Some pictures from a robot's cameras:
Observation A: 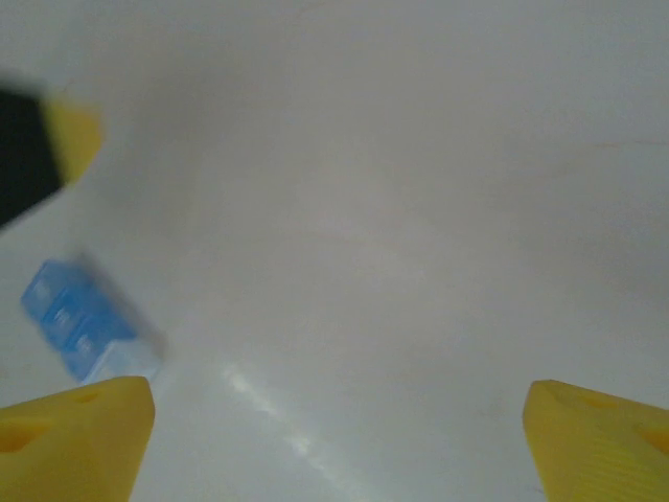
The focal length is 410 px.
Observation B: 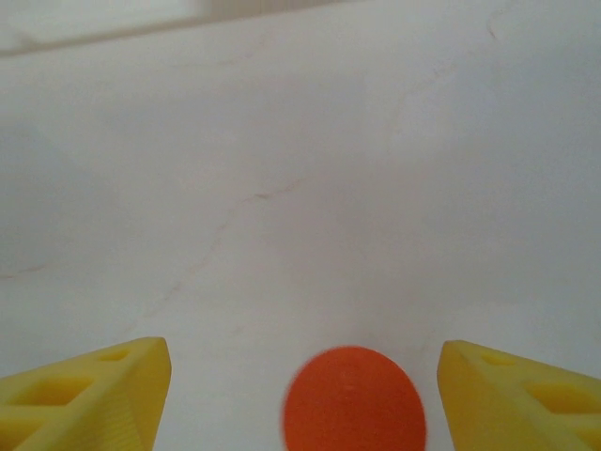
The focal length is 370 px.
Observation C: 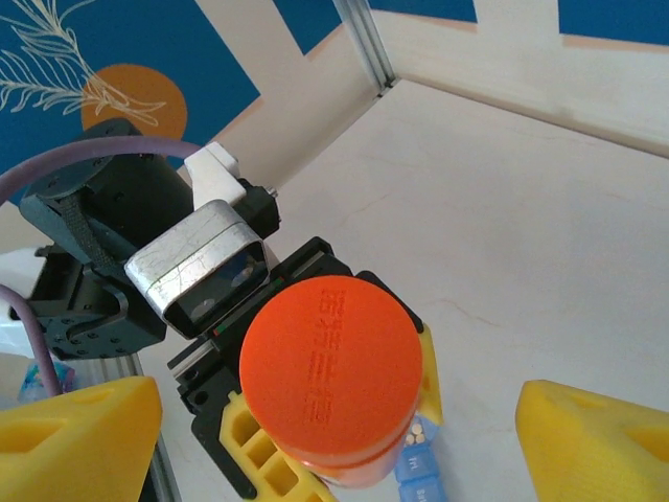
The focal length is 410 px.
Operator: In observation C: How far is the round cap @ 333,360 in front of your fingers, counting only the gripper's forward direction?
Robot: 0.015 metres
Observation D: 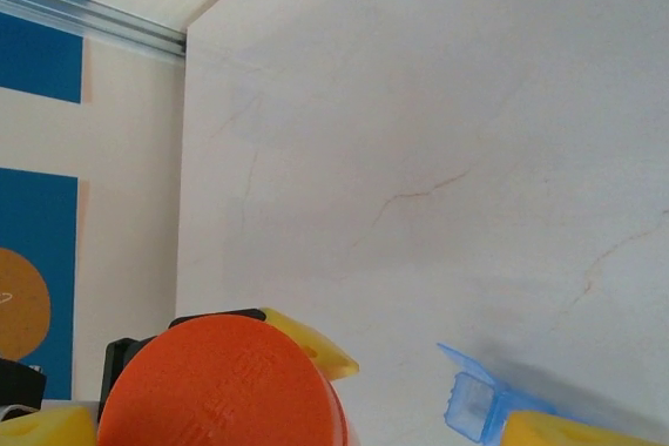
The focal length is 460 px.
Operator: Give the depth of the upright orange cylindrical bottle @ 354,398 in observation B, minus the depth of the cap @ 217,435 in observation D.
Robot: 0.039 metres
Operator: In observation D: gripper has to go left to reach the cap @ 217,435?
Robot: yes
